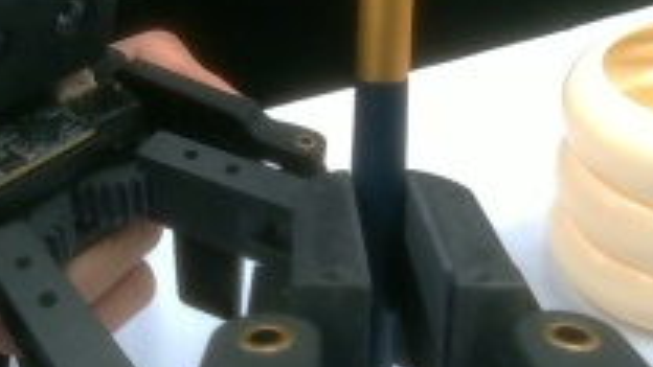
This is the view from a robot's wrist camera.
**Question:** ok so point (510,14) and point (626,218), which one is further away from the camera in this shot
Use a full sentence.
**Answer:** Between point (626,218) and point (510,14), the one that lies farther from the camera is point (510,14).

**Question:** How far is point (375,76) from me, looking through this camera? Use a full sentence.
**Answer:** Relative to the camera, point (375,76) sits at a depth of 84 mm.

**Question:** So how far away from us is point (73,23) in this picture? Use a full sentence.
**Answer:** Point (73,23) is at a depth of 148 mm.

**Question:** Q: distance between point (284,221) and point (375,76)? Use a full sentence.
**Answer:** The Euclidean distance from point (284,221) to point (375,76) measures 70 mm.

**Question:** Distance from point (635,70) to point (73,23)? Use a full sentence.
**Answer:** As the crow flies, point (73,23) to point (635,70) is 226 mm.

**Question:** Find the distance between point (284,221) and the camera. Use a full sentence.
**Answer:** From the lens, point (284,221) is about 149 mm away.

